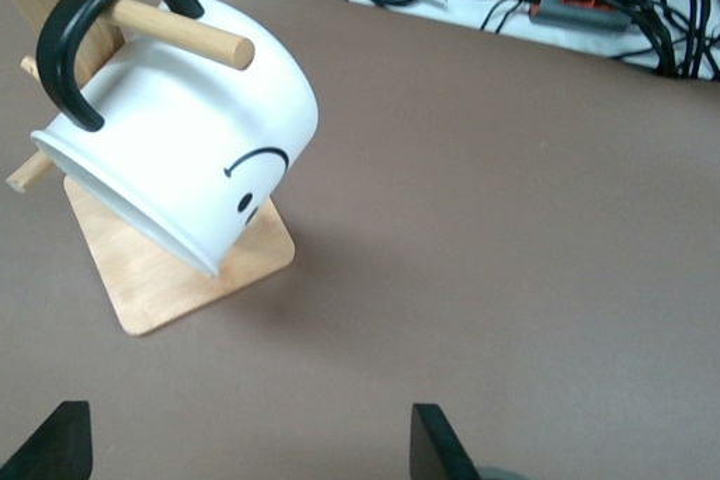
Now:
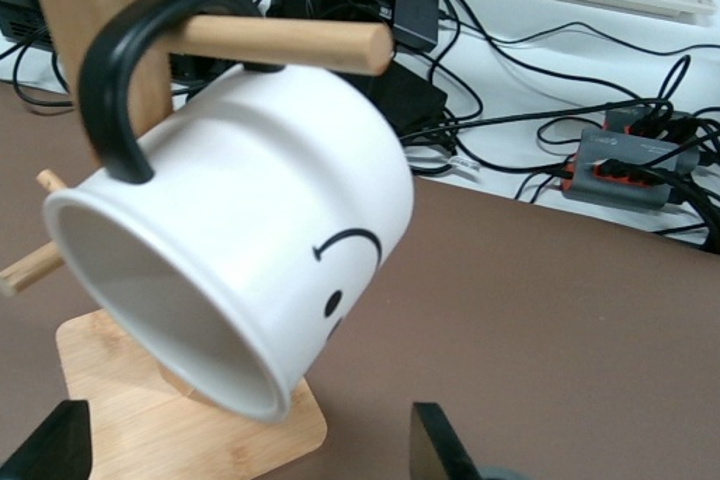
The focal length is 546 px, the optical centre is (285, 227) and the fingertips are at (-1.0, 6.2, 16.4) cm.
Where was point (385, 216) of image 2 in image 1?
[290, 132]
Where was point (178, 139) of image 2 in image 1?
[121, 88]
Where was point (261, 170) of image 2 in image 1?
[184, 113]
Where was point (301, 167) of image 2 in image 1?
[216, 105]
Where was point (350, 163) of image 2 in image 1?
[256, 97]
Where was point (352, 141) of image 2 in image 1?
[258, 77]
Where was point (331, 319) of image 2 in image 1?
[246, 212]
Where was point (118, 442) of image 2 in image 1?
[128, 268]
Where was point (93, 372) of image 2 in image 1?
[99, 214]
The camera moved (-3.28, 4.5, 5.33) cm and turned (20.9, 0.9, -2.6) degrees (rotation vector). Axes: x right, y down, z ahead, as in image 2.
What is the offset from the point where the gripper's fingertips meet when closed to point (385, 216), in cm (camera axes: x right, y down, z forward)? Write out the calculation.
Match in image 1: (290, 132)
Lens distortion: small
With the camera's turn undone = (290, 132) rotated by (-20.9, -0.9, 2.6) degrees = (281, 333)
Disparity in y = 333 - 216 = 117 px
Pixels from centre = 333 - 227 = 106 px
Depth = (focal length × move down - pixels from centre × move ahead) / disparity = (546 × 4.5 - 106 × 5.33) / 117 = (2457 - 564.98) / 117 = 1892.02 / 117 = 16.2 cm
Right of the camera = (x - centre x) × depth / focal length = (385 - 285) × 16.2 / 546 = 3.0 cm
Down from the camera = (y - centre y) × depth / focal length = (216 - 227) × 16.2 / 546 = -0.3 cm
From the fingertips = (right, down, depth) - fingertips = (3.0, -0.3, 16.2) - (-1.0, 6.2, 16.4) = (4.0, -6.5, -0.2) cm
Would the fingertips close on that exact spot? no
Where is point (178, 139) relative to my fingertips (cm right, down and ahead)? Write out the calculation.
Match in image 1: (121, 88)
Lens distortion: small
With the camera's turn undone = (121, 88) rotated by (-20.9, -0.9, 2.6) degrees = (118, 283)
Disparity in y = 283 - 139 = 144 px
Pixels from centre = 283 - 227 = 56 px
Depth = (focal length × move down - pixels from centre × move ahead) / disparity = (546 × 4.5 - 56 × 5.33) / 144 = (2457 - 298.48) / 144 = 2158.52 / 144 = 15.0 cm
Right of the camera = (x - centre x) × depth / focal length = (178 - 285) × 15.0 / 546 = -2.9 cm
Down from the camera = (y - centre y) × depth / focal length = (139 - 227) × 15.0 / 546 = -2.4 cm
From the fingertips = (right, down, depth) - fingertips = (-2.9, -2.4, 15.0) - (-1.0, 6.2, 16.4) = (-1.9, -8.6, -1.4) cm
Would the fingertips close on that exact spot? no
